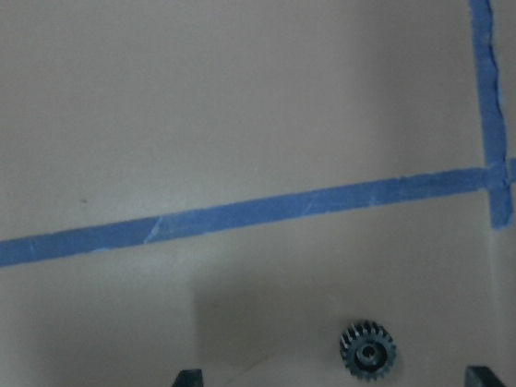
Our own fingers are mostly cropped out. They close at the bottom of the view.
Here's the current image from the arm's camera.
Q: left or right for the small black bearing gear
A. right B. left
A: A
